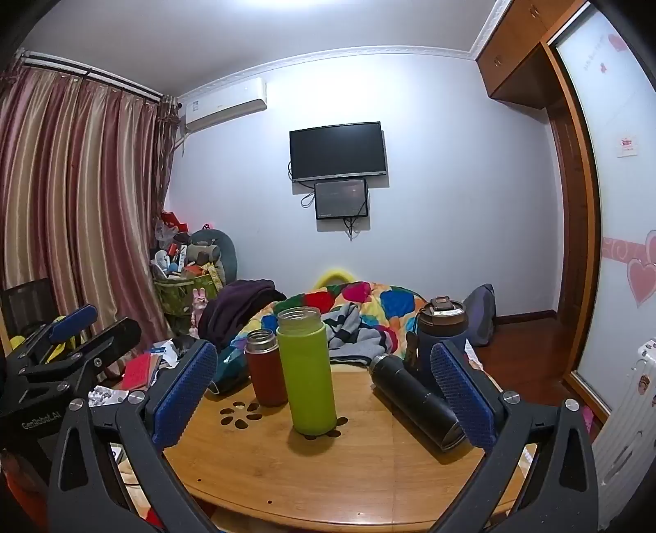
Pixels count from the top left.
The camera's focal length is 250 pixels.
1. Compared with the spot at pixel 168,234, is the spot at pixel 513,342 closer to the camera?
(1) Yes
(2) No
(1)
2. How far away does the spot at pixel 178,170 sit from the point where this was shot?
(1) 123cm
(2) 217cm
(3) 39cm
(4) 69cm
(2)
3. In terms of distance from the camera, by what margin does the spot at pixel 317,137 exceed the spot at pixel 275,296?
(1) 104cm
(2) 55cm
(2)
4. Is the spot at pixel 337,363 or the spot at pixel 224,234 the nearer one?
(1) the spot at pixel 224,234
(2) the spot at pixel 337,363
(2)
